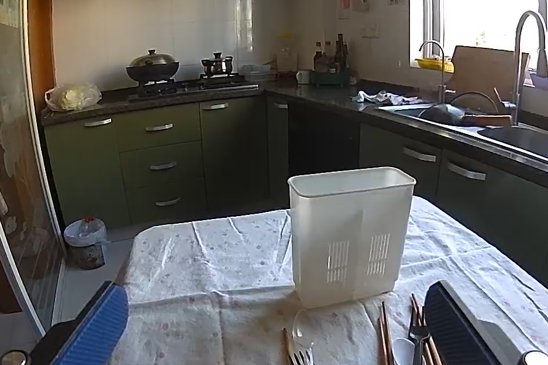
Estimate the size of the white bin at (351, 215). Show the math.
True span ≈ 16.3 cm
Edge pixels: (351, 170), (357, 298)
Span in pixels = √((357 − 351)² + (298 − 170)²) = 128 px
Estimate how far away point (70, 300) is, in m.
1.45
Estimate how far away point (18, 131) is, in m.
1.27
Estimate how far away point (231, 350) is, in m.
0.37
